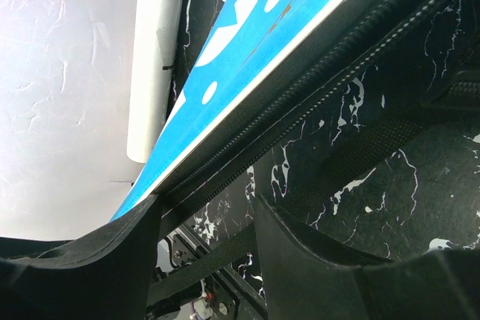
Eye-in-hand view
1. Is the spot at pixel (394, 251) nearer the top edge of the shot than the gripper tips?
no
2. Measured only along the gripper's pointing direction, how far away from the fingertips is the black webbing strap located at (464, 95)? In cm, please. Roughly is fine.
8
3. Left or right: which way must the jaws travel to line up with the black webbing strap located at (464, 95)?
right
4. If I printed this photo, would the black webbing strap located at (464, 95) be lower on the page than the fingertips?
no
